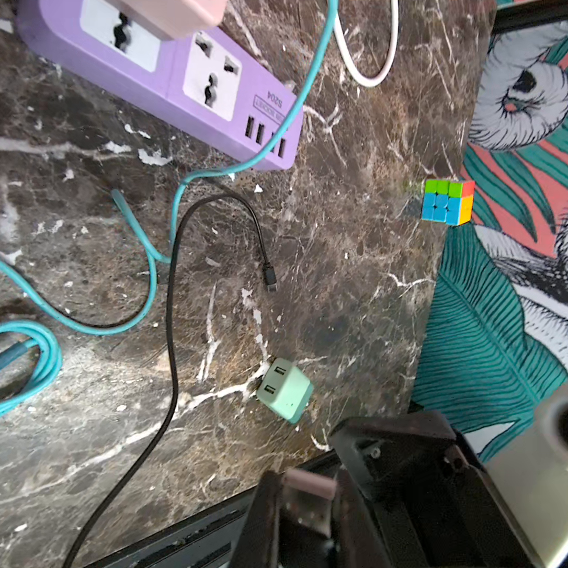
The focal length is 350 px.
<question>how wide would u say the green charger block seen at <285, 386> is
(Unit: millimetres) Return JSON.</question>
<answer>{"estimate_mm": 47}</answer>
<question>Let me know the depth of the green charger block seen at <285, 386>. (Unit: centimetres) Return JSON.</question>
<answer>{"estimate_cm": 31.1}</answer>
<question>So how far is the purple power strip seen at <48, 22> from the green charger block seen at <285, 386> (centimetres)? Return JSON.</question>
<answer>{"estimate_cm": 26.2}</answer>
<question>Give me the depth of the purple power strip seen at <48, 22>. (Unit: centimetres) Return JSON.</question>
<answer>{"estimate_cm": 13.8}</answer>
